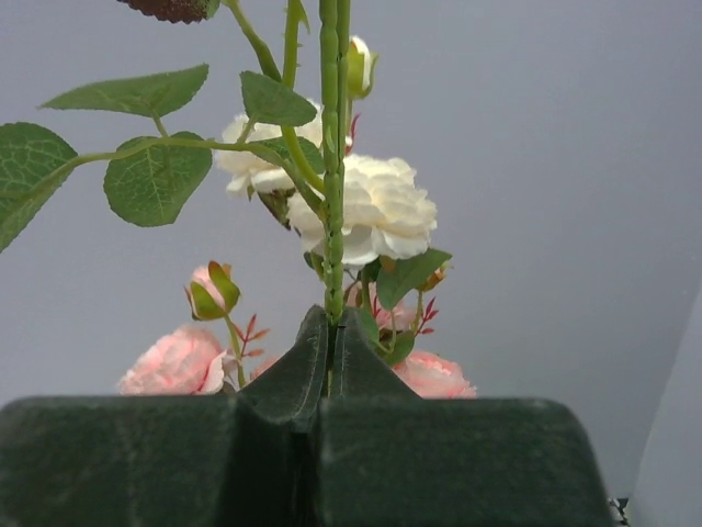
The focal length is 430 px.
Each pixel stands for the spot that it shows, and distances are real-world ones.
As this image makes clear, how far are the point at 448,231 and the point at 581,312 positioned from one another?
196 millimetres

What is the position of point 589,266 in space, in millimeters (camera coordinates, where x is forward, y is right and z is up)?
(484, 267, 0)

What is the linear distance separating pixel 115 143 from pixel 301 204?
0.32 metres

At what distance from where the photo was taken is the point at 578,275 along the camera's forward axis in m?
0.49

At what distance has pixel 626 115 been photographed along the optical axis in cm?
42.1

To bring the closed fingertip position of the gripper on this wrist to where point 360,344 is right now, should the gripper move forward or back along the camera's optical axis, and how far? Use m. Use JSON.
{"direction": "back", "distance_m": 0.039}

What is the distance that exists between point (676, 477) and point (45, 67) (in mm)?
847

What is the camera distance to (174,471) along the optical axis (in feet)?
0.10

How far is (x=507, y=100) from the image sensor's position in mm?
416

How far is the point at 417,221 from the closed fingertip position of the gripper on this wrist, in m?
0.08

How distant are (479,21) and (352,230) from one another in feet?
0.97

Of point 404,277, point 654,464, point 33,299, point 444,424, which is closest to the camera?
point 444,424

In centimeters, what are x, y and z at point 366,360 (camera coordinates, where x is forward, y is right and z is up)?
(9.9, 0.3, -2.2)

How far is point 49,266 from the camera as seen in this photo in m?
0.48

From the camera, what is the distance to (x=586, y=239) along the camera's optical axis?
18.56 inches

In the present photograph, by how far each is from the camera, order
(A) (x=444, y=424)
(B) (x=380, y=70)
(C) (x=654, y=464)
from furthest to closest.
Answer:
(C) (x=654, y=464), (B) (x=380, y=70), (A) (x=444, y=424)

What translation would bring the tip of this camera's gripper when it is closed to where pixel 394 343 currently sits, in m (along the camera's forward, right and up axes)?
(0.109, 0.030, -0.026)

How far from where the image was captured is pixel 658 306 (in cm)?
50.4

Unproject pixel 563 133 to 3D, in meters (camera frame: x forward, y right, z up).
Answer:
(0.428, 0.209, 0.132)

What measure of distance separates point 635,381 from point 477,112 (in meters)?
0.40

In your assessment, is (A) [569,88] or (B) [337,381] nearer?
(B) [337,381]

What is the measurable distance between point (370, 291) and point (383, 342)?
0.03 m

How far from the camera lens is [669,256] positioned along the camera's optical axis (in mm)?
479

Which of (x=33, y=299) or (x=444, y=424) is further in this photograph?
(x=33, y=299)

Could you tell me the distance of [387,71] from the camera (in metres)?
0.41

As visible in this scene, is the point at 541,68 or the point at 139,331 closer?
the point at 541,68

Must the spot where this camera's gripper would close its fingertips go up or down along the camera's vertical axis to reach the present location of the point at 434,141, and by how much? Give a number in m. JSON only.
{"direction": "up", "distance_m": 0.144}
